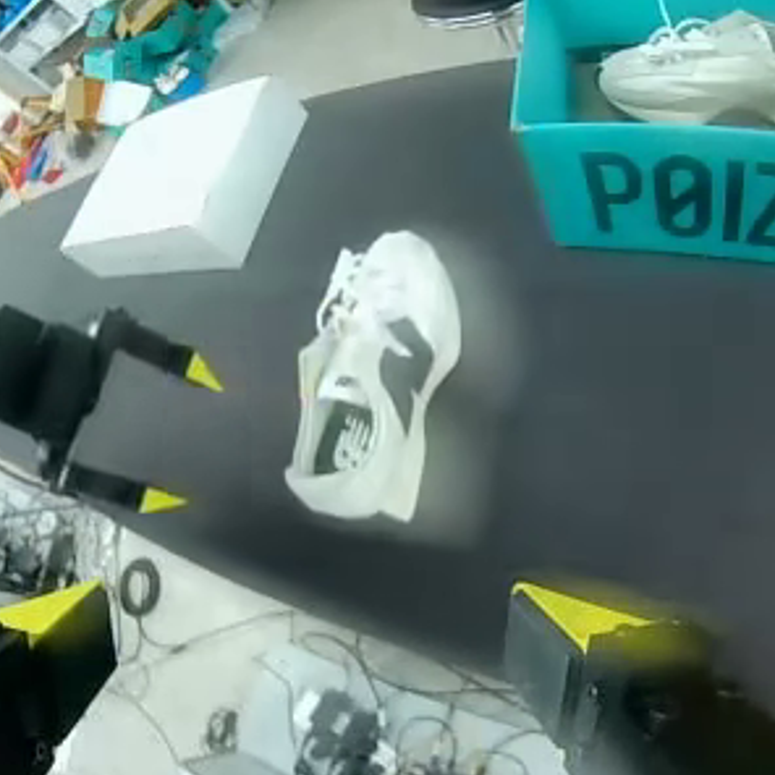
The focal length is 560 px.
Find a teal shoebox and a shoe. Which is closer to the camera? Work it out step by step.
Teal shoebox: at (697, 197), depth ≈ 34.3 cm
Shoe: at (378, 360), depth ≈ 46.1 cm
Compare the depths: 34.3 < 46.1
Closer to the camera: teal shoebox
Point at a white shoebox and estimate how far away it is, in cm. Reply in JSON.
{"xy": [181, 192], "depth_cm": 69.8}
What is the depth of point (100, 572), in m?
1.795
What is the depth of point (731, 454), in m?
0.344
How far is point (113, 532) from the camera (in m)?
1.825
